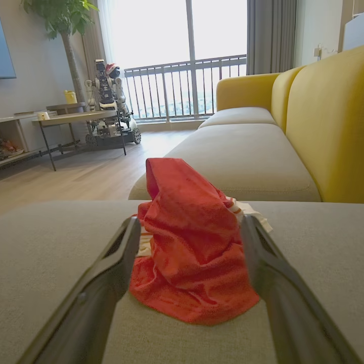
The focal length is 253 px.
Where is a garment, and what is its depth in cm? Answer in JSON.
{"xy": [191, 253], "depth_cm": 26.8}
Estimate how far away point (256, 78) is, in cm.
244.9
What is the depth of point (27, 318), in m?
0.284
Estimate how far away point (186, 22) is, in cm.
332.7
